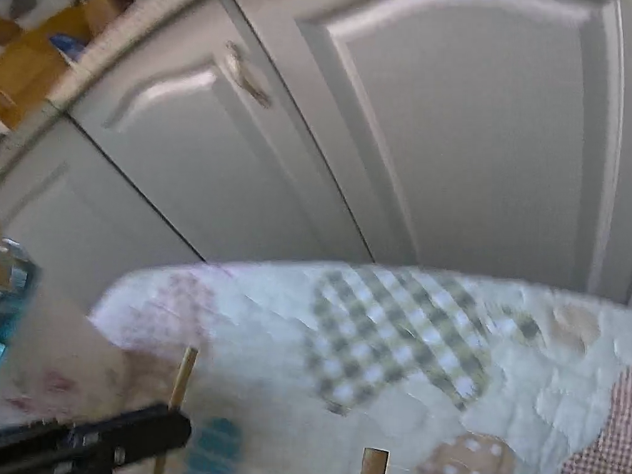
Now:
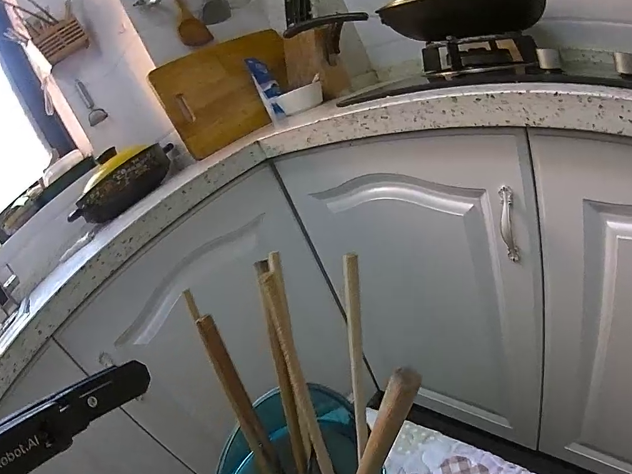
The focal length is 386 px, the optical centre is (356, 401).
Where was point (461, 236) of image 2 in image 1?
[216, 104]
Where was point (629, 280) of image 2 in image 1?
[374, 76]
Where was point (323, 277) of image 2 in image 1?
[141, 198]
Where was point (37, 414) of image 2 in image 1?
moved
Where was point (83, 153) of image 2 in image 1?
out of view
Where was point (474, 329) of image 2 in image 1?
[269, 191]
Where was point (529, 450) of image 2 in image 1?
hidden
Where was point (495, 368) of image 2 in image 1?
[307, 224]
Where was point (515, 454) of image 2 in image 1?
hidden
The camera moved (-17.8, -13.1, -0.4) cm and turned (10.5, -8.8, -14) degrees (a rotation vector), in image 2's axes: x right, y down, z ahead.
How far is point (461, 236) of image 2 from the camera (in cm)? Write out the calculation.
Same point in image 1: (216, 104)
Lens distortion: too large to triangulate
Depth: about 49.0 cm
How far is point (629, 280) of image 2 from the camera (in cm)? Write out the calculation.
Same point in image 1: (374, 76)
Lens distortion: too large to triangulate
Depth: about 36.3 cm
